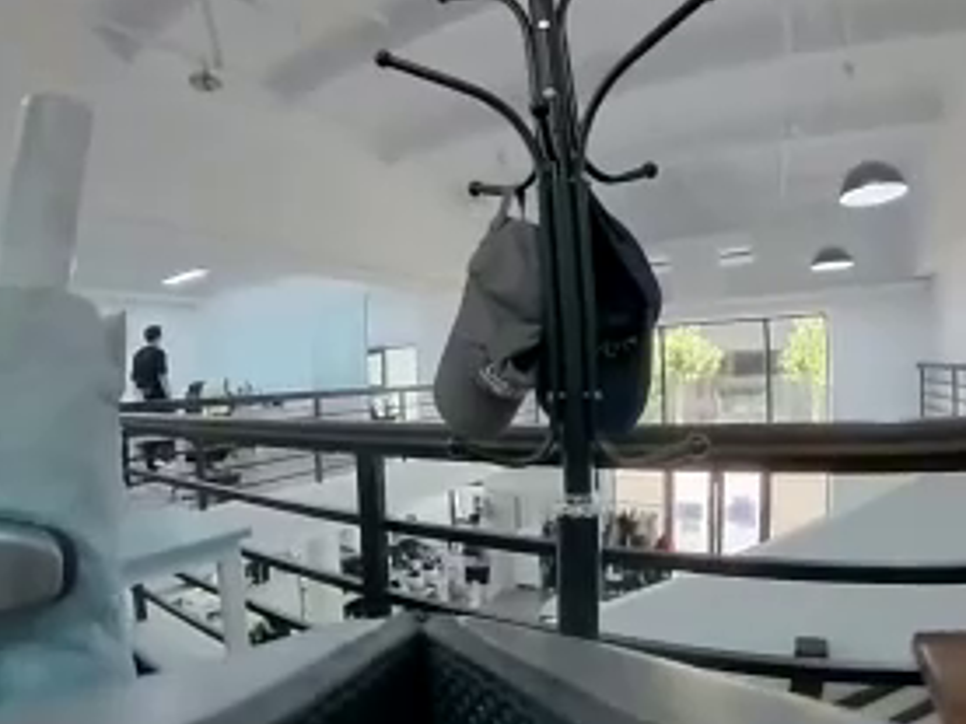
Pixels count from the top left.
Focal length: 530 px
Operator: Estimate how far from the lens the grey cap at column 488, row 368 is. Report lengths in millimetres. Digits only.
Robot: 606
Operator: Quick one: depth of the black metal coat stand, in millimetres? Digits only.
Robot: 564
Operator: Can I get the width of the grey cap at column 488, row 368, in millimetres? Digits only.
Robot: 102
Operator: What does the grey cap at column 488, row 368 measure lengthwise, in millimetres? Digits only.
Robot: 265
